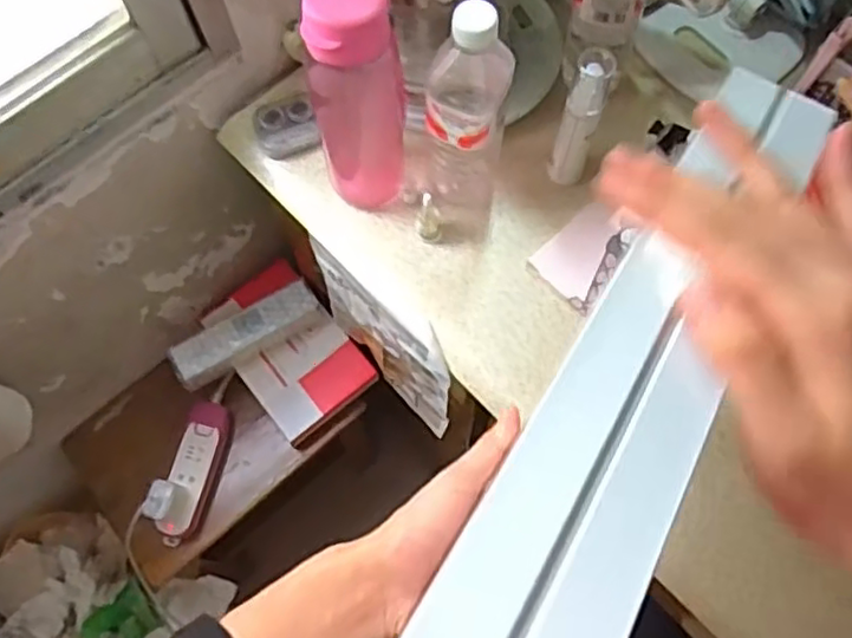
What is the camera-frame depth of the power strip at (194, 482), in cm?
98.3
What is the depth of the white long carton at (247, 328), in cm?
97.5
